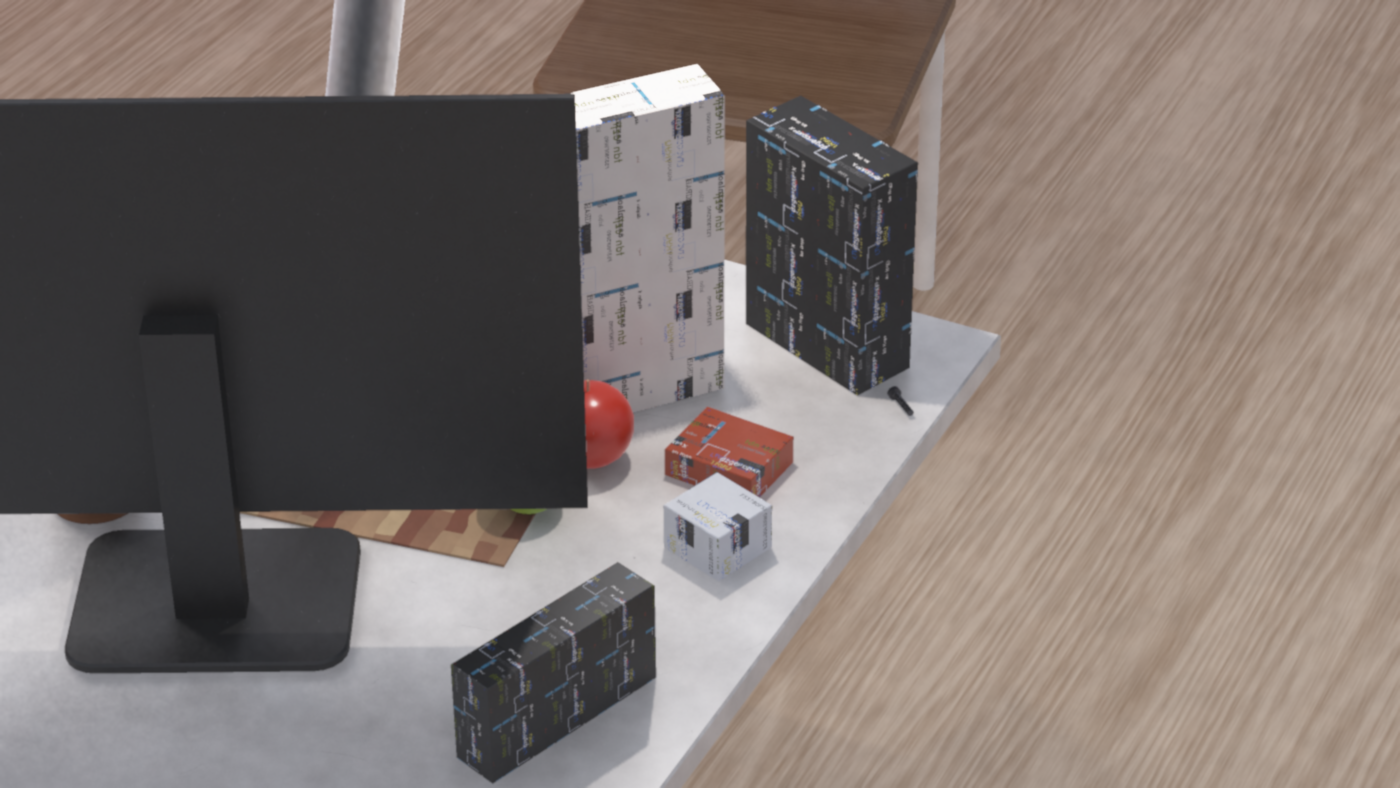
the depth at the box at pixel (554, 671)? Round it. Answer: 237 cm
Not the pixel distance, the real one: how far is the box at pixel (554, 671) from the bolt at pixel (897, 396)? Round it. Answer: 51 cm
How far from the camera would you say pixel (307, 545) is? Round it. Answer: 259 cm
